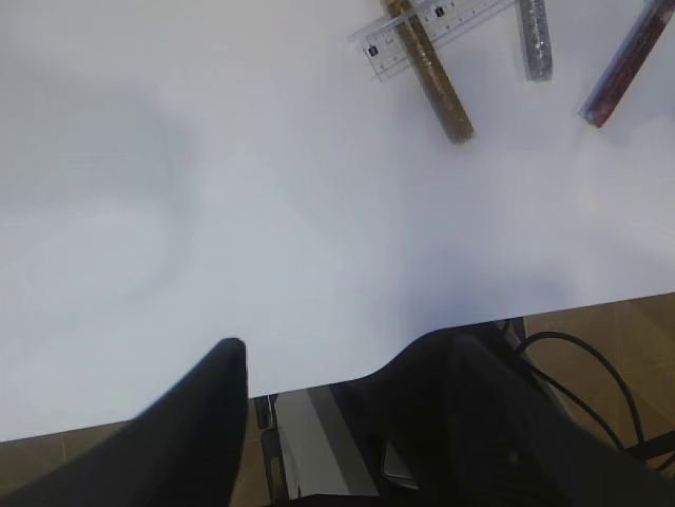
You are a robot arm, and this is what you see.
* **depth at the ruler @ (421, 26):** 12.9 inches.
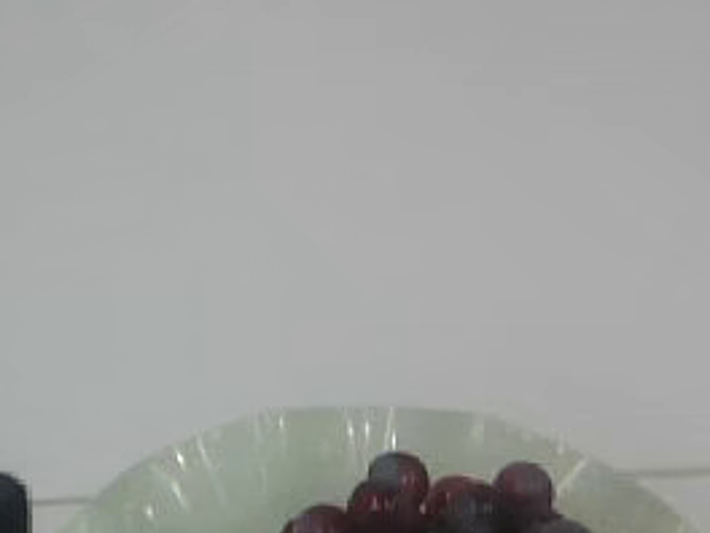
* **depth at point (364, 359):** 22.1 inches.
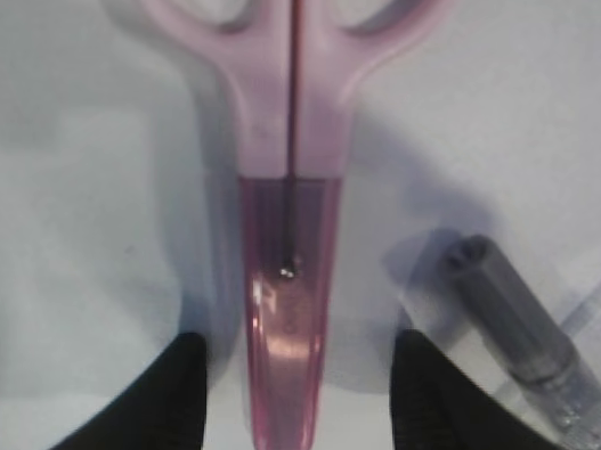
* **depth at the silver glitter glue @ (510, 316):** 4.3 inches.
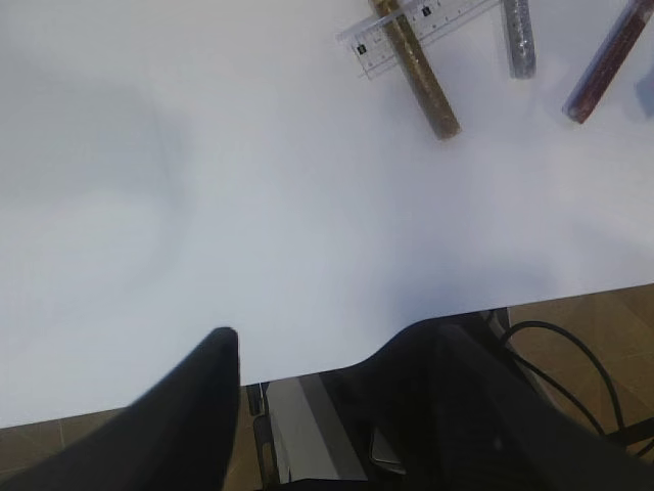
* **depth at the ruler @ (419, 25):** 13.1 inches.
